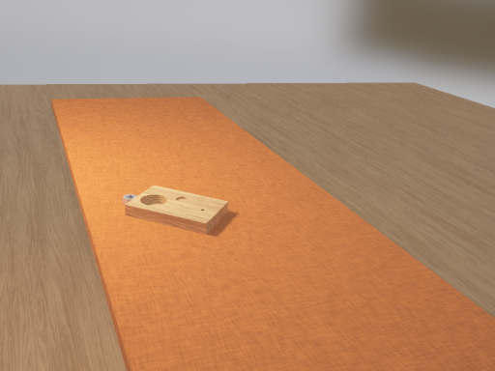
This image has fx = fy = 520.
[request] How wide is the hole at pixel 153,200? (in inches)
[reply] 2.1 inches.
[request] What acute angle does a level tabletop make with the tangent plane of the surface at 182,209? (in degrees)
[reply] 0°.
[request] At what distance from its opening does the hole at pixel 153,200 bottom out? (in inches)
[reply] 0.7 inches.
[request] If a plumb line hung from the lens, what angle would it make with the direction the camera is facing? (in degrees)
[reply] 68°.
